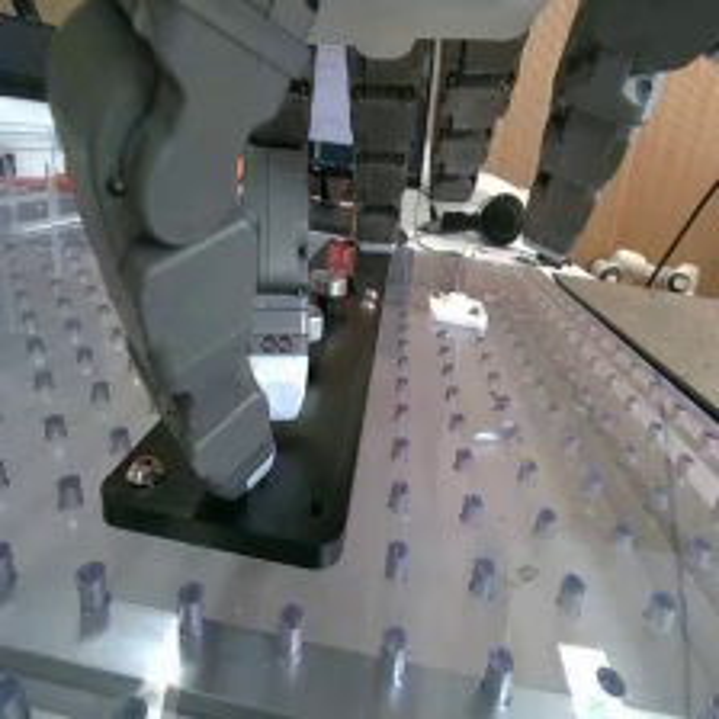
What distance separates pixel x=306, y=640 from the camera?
10.1 centimeters
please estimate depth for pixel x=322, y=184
120.7 centimeters
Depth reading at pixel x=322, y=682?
9.3 centimeters
